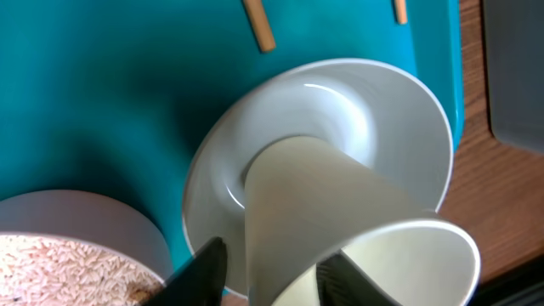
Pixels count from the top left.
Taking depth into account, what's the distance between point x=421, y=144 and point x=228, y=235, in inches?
4.1 inches
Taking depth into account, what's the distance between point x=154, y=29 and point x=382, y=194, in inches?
4.4 inches
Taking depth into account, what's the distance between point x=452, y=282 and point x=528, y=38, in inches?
5.0 inches
